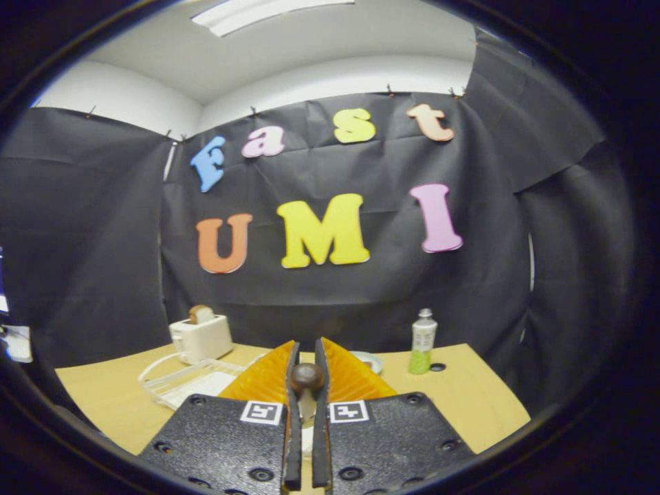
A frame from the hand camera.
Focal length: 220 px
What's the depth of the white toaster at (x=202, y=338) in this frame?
55.4cm

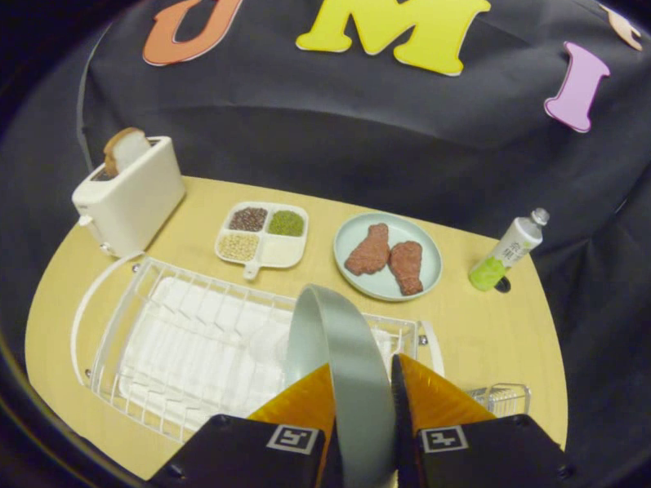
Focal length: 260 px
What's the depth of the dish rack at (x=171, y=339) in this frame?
31.8cm

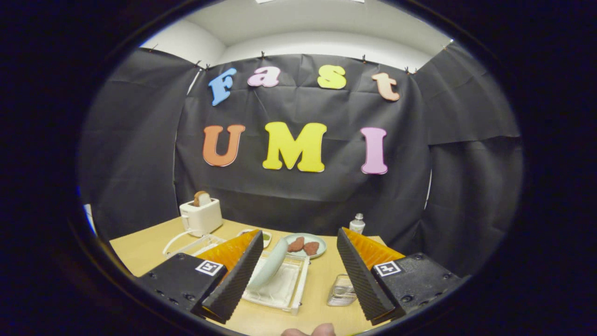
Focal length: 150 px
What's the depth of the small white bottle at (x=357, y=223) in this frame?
51.1cm

